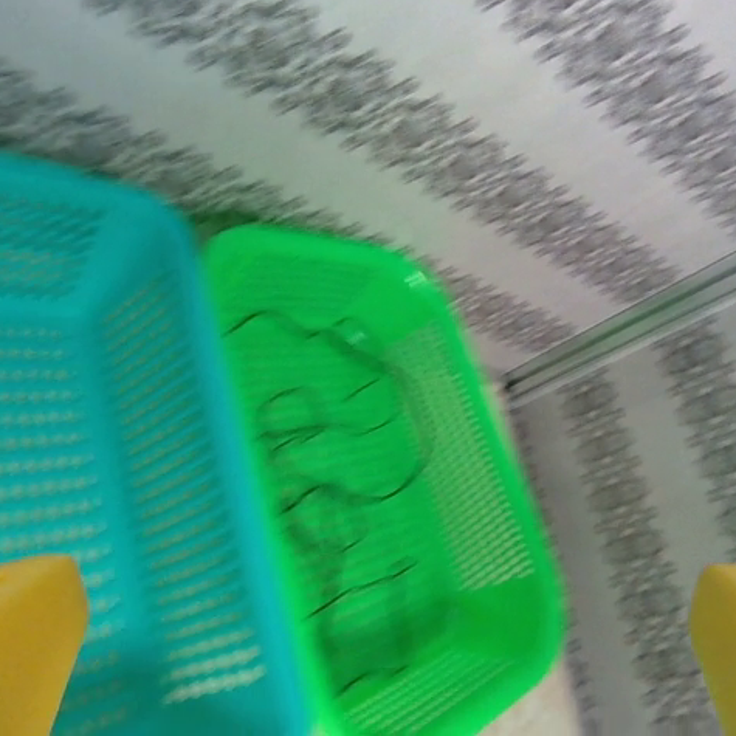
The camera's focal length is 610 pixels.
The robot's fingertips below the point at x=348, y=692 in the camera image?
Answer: no
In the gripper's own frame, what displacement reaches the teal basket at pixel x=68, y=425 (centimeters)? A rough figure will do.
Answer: 21 left, 13 down, 27 forward
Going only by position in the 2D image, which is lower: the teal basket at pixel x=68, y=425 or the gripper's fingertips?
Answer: the gripper's fingertips
